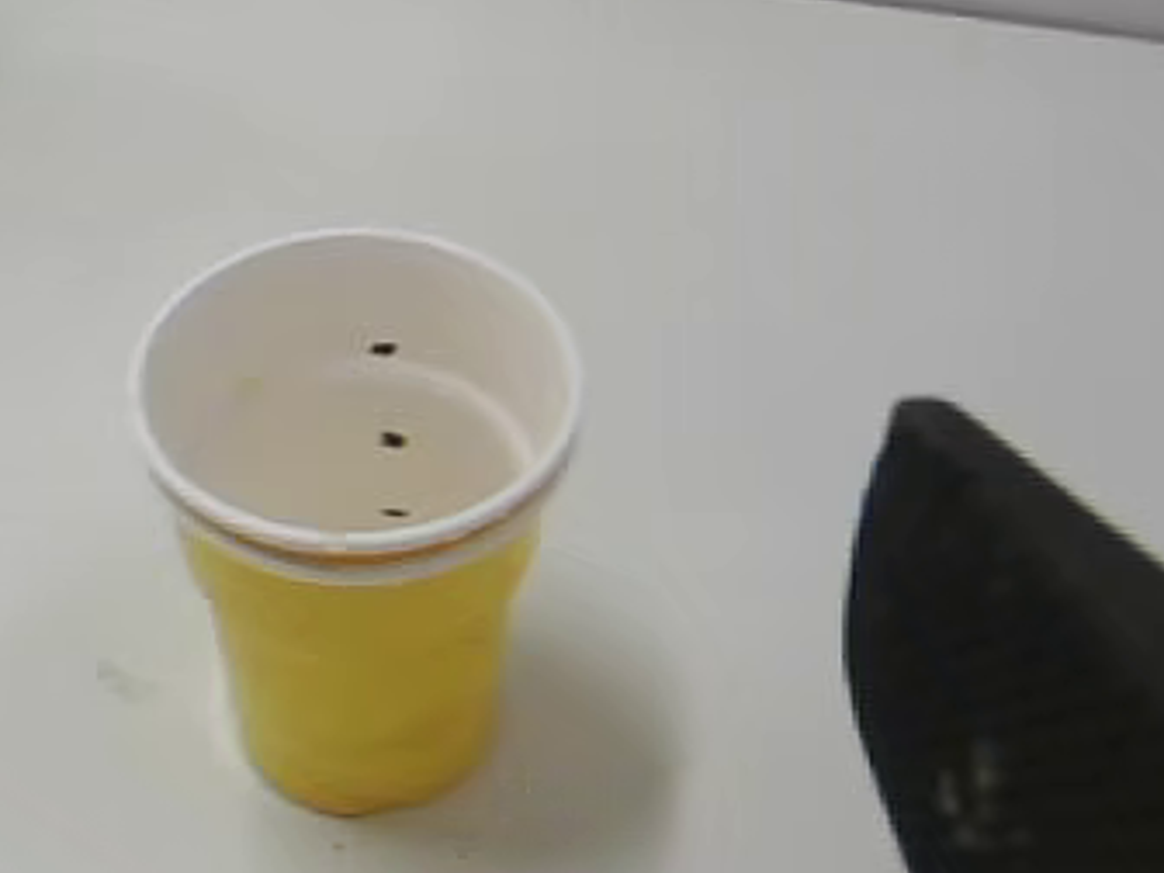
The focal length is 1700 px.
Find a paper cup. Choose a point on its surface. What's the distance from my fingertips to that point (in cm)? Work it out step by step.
Where the fingertips would meet: pixel (420, 560), depth ~ 12.1 cm
Paper cup: pixel (355, 403), depth ~ 29.8 cm
Ahead = object depth - fingertip depth = 29.8 - 12.1 = 17.7 cm
Right of the fingertips ~ -1.3 cm
Down from the fingertips ~ 1.0 cm
Distance = sqrt(ahead**2 + right**2 + down**2) = sqrt(17.7**2 + (-1.3)**2 + 1.0**2) = 17.8 cm
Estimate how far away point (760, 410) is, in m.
0.374
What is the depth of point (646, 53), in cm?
48.7
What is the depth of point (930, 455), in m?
0.112
